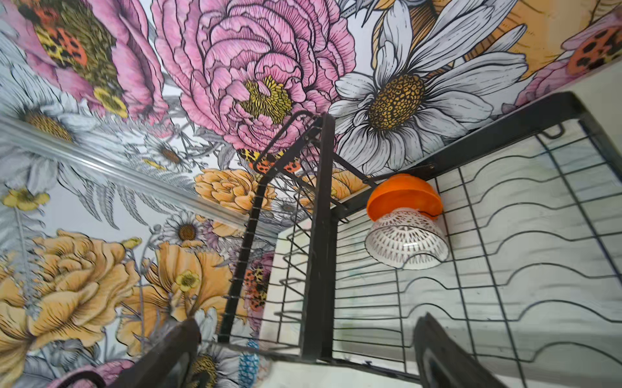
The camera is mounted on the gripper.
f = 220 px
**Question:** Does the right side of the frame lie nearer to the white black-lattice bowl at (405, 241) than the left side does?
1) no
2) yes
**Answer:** 2

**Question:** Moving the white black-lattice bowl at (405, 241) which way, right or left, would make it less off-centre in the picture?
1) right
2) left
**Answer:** 2

